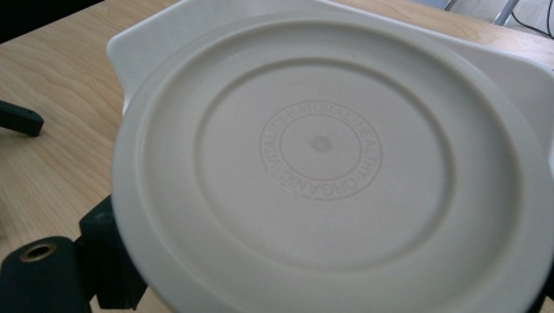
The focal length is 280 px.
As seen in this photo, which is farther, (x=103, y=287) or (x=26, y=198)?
(x=26, y=198)

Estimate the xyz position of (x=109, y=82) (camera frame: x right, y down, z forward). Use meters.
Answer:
(-0.172, -0.077, 0.291)

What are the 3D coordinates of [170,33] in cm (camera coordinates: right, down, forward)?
(-7.6, -8.9, 20.3)

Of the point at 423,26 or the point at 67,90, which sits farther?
the point at 423,26

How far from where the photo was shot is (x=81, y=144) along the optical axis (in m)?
0.243

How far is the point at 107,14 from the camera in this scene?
1.239ft

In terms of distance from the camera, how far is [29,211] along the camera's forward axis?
0.205 m

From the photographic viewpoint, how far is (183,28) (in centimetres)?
21.0

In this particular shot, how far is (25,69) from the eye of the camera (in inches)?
12.14

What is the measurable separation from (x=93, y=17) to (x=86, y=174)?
10.50 inches

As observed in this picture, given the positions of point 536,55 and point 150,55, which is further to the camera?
point 536,55

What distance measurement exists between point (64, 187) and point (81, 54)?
18.8 cm

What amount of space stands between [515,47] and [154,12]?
1.441 feet

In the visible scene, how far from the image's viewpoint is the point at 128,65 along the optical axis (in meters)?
0.186

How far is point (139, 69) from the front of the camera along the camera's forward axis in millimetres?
193

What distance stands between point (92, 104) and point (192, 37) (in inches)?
5.19

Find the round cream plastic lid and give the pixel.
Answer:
(327, 162)

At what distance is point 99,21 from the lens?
0.367 m
